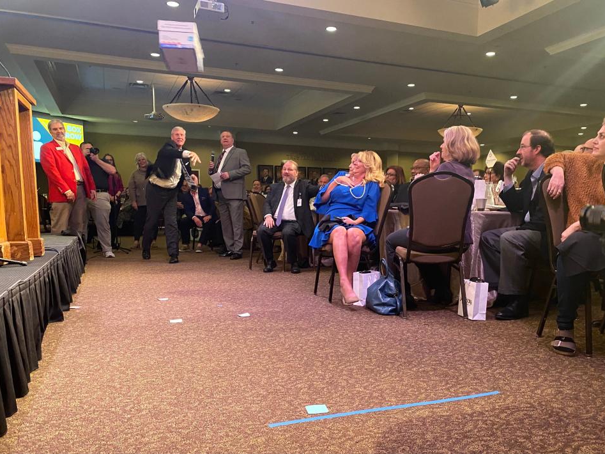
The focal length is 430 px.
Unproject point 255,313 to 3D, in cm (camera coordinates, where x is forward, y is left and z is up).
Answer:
(277, 30, -56)

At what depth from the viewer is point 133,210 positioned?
781cm

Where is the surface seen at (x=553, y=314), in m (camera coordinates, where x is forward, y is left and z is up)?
(2.79, -1.63, -0.57)

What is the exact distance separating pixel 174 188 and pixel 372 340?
3.60 m

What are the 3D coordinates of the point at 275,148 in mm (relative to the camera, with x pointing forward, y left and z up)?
(13495, 842, 2453)

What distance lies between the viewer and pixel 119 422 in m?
1.39

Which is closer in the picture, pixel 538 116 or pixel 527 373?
pixel 527 373

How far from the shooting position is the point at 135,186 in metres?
6.88

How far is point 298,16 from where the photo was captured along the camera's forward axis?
4.87m

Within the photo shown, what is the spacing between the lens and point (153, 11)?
476cm

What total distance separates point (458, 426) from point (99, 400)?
124 centimetres

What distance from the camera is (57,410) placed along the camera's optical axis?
1475 millimetres

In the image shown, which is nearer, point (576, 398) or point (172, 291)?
point (576, 398)

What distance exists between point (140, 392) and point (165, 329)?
2.73 ft

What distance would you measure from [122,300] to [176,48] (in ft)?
7.63

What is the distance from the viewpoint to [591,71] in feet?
23.1

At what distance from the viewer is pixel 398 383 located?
168 centimetres

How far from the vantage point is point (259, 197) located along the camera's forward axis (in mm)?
5350

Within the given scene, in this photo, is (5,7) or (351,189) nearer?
(351,189)

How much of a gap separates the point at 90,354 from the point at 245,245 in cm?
481

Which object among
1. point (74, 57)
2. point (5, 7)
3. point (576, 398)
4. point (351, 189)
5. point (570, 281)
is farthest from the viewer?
point (74, 57)

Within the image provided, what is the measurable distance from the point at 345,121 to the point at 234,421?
419 inches

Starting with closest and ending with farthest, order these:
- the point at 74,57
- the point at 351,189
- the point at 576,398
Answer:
1. the point at 576,398
2. the point at 351,189
3. the point at 74,57
